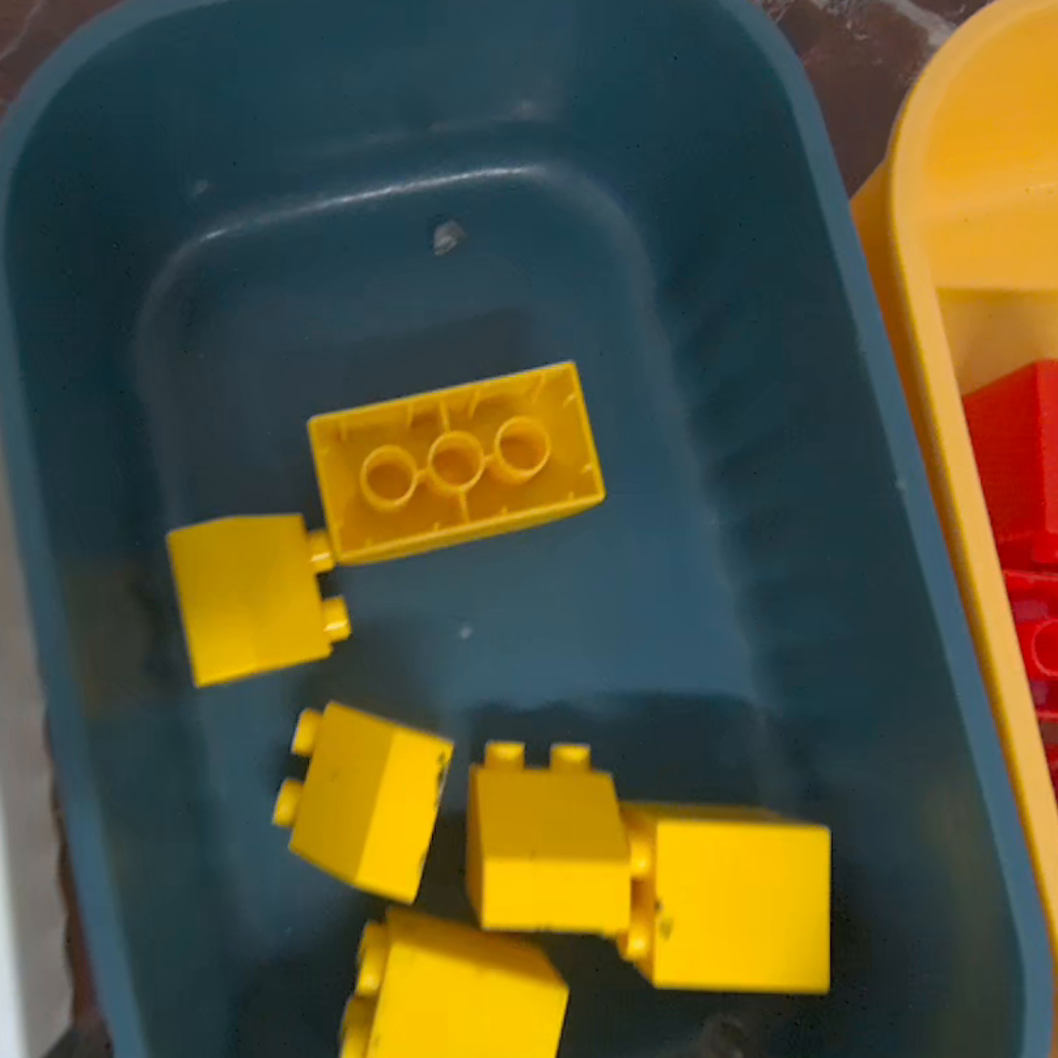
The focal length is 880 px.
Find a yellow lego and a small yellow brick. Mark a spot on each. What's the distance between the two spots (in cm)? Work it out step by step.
Yellow lego: pixel (453, 464), depth ~ 20.6 cm
Small yellow brick: pixel (550, 857), depth ~ 18.7 cm
Difference in the image plane ~ 8.2 cm
Depth difference = 20.6 - 18.7 = 1.9 cm
Straight-line distance = sqrt(difference in the image plane**2 + depth difference**2) = sqrt(8.2**2 + 1.9**2) = 8.4 cm
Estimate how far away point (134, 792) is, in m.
0.17
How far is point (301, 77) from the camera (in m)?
0.19
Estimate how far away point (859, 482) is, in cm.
17.5
